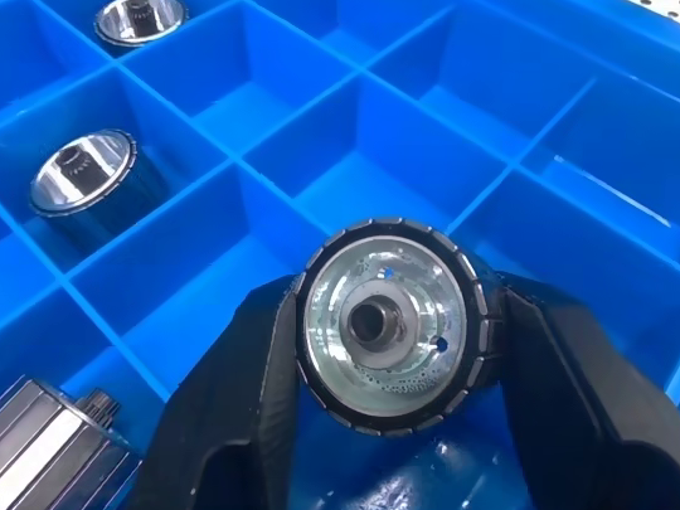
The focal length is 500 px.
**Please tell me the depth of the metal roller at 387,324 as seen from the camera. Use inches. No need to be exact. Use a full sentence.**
The depth of the metal roller at 387,324 is 3 in.

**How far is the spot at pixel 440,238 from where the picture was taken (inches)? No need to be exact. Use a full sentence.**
The camera depth at the spot at pixel 440,238 is 3 in.

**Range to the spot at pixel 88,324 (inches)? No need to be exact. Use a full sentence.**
The camera is separated from the spot at pixel 88,324 by 5 in.

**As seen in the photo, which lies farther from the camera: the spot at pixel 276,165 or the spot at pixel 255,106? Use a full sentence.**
Given the spot at pixel 276,165 and the spot at pixel 255,106, the farther one from the lens is the spot at pixel 255,106.

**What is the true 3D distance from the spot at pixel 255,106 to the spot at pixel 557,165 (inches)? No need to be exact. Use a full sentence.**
A string stretched from the spot at pixel 255,106 to the spot at pixel 557,165 would measure 4 in.

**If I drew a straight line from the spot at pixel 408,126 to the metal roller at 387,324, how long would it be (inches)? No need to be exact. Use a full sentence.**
In the real scene, the spot at pixel 408,126 and the metal roller at 387,324 are separated by 3 in, point to point.

